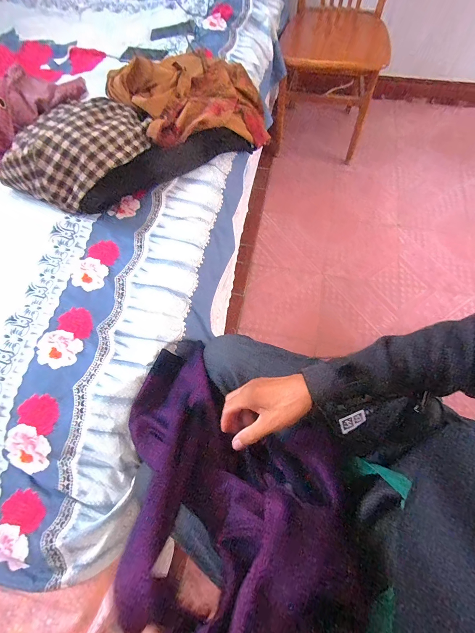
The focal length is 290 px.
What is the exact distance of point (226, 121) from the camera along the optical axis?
82.1cm

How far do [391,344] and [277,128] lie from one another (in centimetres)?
140.9

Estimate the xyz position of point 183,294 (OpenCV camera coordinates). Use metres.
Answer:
(-0.124, -0.050, 0.675)

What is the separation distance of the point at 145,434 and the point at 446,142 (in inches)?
72.46

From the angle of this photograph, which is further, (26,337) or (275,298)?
(275,298)

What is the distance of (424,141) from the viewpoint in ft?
4.805

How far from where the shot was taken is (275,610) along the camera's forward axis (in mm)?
302

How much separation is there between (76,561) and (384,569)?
454 mm

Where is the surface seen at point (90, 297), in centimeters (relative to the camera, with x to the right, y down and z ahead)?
(-32.6, -4.1, 65.3)

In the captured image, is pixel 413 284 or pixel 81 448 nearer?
pixel 81 448

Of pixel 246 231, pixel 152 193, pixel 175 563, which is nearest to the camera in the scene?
pixel 175 563

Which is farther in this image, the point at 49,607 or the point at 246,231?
the point at 246,231

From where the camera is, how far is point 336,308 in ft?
3.792

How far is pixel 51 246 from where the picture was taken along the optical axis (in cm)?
69.1

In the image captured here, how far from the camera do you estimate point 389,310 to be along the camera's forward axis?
1.160 metres

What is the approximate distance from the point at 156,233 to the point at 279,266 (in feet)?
2.133

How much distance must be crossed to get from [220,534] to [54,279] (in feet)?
1.968

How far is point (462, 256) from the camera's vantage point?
1.239m

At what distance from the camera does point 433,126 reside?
1516 mm

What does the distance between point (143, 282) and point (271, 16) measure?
1.088 meters

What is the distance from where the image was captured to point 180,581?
0.294 metres

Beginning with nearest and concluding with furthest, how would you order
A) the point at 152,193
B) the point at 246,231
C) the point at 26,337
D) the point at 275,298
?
the point at 26,337 < the point at 152,193 < the point at 275,298 < the point at 246,231

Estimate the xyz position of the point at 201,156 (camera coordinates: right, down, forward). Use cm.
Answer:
(-9.8, -43.5, 80.4)
